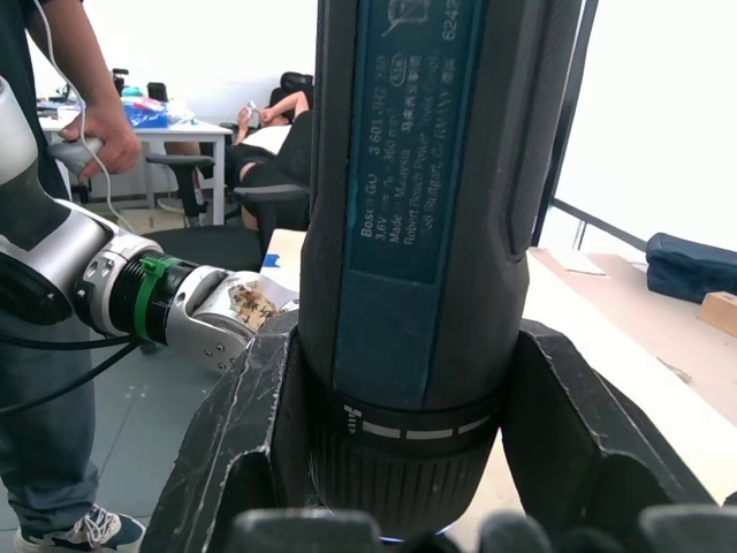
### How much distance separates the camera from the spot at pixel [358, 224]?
Around 6.4 cm.

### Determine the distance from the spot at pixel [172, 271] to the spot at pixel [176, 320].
Roughly 3.2 cm in a straight line.

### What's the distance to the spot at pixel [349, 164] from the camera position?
It's about 6.3 cm away.

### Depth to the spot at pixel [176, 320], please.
Looks like 25.3 cm.

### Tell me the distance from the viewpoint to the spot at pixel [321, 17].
Roughly 6.3 cm from the viewpoint.

